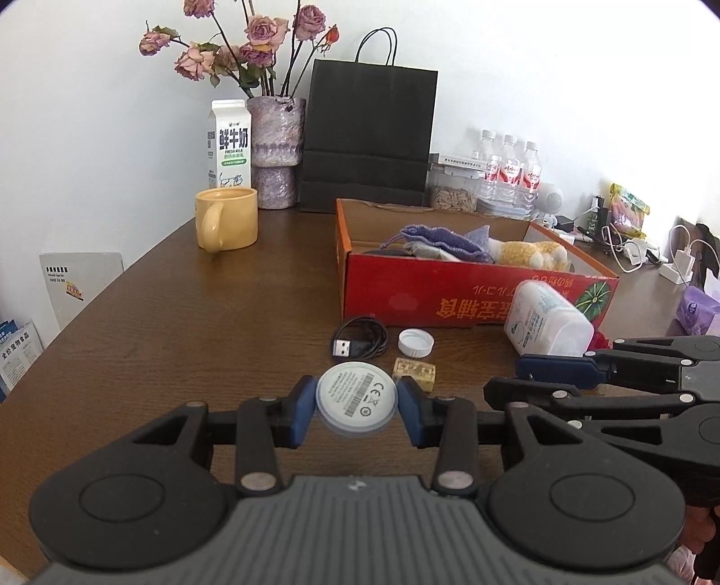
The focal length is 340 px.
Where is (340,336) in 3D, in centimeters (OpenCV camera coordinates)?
(-1.6, 3.2, 29.6)

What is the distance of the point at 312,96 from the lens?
1.881ft

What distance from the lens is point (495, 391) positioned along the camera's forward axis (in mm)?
167

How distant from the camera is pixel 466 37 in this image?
0.590 metres

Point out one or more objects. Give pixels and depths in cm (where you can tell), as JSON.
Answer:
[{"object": "white plastic screw cap", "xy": [415, 342], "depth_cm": 28.5}, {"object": "printed grey label", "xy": [357, 399], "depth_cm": 14.7}, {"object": "yellow plush toy", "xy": [537, 253], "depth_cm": 32.3}, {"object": "coiled black USB cable", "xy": [360, 342]}, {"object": "small yellow patterned block", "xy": [415, 372]}, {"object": "open red cardboard box", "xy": [431, 291], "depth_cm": 29.5}]

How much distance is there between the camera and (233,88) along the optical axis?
633 millimetres

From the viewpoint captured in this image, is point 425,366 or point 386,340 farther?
point 386,340

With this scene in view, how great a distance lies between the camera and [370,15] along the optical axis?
566mm

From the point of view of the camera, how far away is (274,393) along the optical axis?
0.750 feet

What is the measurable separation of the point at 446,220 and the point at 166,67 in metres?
0.766

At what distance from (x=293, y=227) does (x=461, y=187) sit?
1.194ft

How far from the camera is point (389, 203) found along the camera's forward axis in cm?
67.5

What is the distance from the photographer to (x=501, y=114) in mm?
685

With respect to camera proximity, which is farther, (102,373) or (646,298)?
(646,298)

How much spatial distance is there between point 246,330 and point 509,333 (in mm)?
247

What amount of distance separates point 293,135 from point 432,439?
65.2 centimetres

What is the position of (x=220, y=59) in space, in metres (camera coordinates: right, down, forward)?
(-0.273, -0.478, 0.499)

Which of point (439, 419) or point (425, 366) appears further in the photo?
point (425, 366)
